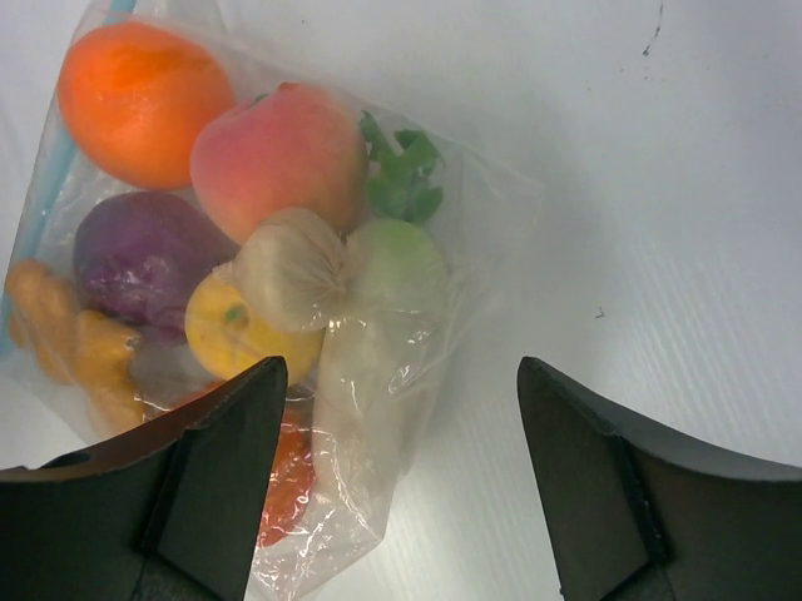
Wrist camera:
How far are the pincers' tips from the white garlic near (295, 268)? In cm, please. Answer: About 5.9cm.
